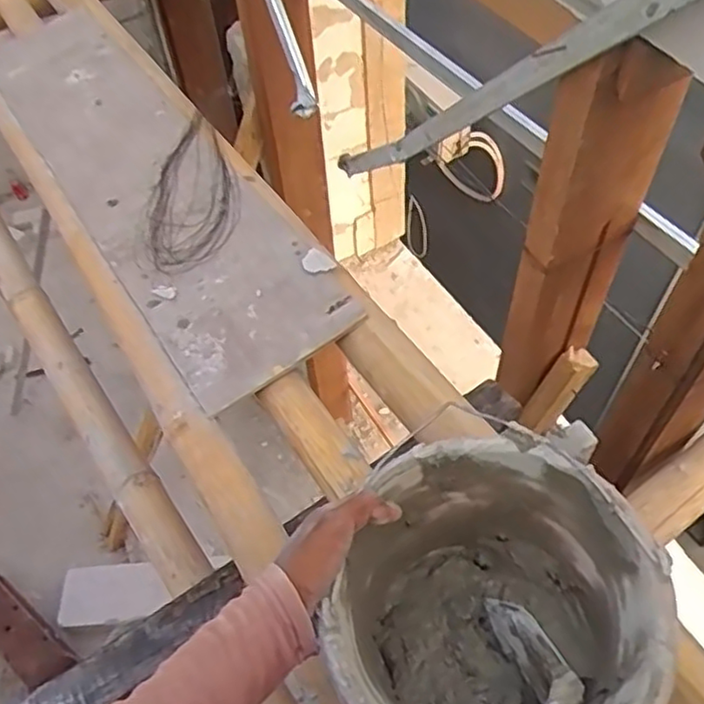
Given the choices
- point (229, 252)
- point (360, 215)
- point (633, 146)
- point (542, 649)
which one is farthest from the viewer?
point (360, 215)

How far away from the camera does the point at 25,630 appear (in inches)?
81.05

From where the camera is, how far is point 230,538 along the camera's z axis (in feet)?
2.203

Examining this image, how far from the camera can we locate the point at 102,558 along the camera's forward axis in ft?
7.609

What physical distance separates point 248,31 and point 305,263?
25.27 inches

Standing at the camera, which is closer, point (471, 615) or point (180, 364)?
point (471, 615)

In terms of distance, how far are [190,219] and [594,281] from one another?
521 millimetres

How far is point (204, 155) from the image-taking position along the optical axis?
94.5 cm

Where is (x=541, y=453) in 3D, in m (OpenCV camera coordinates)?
(0.148, 0.079, 0.533)

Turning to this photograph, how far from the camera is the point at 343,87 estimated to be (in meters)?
2.254

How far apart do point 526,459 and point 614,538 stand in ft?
0.279

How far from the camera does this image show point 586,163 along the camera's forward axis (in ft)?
2.146

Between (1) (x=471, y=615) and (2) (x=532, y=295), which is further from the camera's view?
(2) (x=532, y=295)

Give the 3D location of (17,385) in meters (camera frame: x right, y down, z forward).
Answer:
(-1.313, 0.131, 2.680)

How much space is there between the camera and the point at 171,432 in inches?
28.99

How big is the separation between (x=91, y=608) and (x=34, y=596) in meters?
0.272

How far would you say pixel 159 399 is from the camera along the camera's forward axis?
74.9 cm

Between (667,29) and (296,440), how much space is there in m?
0.501

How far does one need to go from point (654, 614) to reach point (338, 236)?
247.7 centimetres

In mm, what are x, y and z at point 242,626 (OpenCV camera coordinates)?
(-73, 183, 454)

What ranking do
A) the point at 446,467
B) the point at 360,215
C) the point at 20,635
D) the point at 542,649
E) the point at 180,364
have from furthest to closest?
the point at 360,215, the point at 20,635, the point at 180,364, the point at 446,467, the point at 542,649

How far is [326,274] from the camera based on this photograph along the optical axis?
2.713 ft

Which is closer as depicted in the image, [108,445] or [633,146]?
[633,146]
